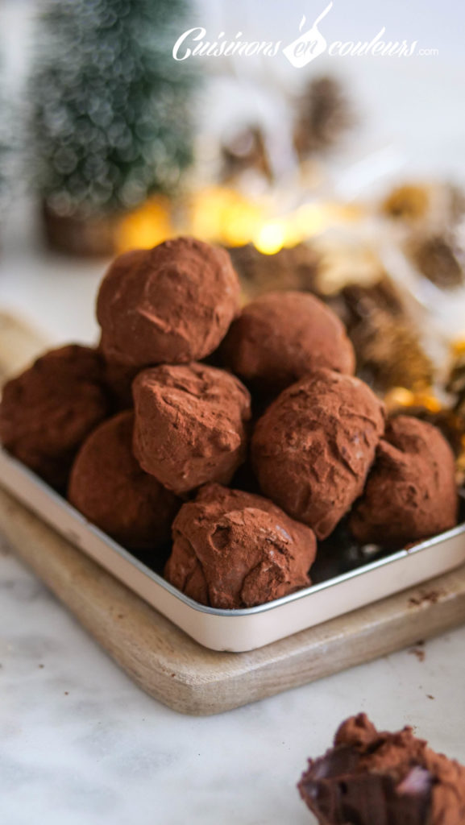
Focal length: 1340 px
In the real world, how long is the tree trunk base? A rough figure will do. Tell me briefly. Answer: 3 centimeters.
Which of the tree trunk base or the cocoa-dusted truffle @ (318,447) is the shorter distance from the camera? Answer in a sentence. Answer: It looks like the cocoa-dusted truffle is nearer.
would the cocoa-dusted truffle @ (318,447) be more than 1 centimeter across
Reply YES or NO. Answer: YES.
